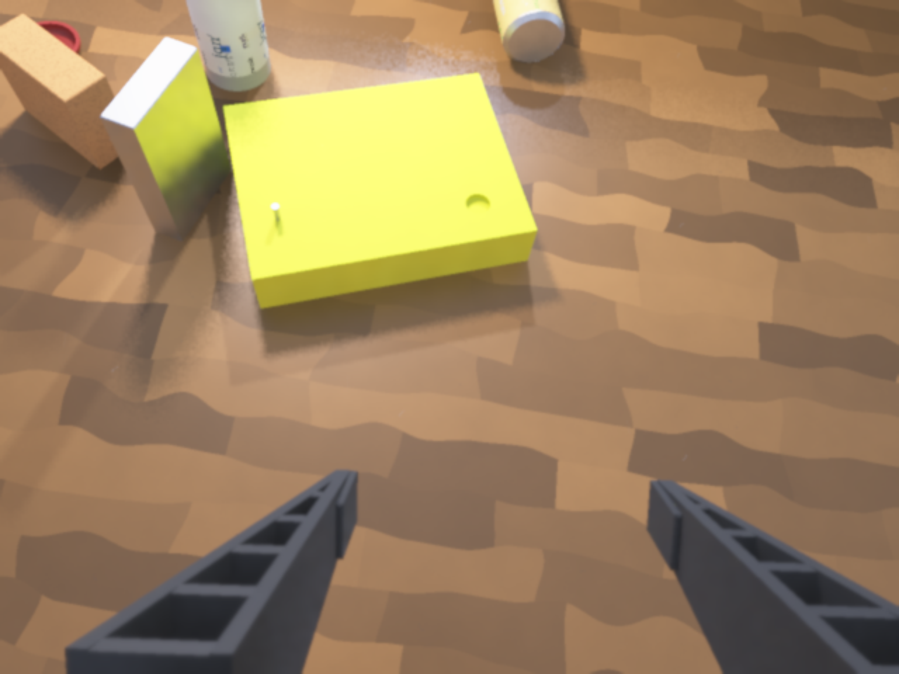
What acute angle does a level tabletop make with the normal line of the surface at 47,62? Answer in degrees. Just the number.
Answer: 90
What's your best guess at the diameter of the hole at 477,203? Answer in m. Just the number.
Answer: 0.02
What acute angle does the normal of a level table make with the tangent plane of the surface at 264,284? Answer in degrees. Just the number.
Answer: 2
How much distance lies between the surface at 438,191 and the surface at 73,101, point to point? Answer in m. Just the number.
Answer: 0.25
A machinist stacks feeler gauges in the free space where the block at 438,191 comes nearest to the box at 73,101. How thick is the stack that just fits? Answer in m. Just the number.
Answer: 0.07
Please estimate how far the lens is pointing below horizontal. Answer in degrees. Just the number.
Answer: 63
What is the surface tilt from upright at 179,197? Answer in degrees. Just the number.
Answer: 0
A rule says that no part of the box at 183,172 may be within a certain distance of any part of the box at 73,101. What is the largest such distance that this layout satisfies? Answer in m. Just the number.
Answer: 0.06
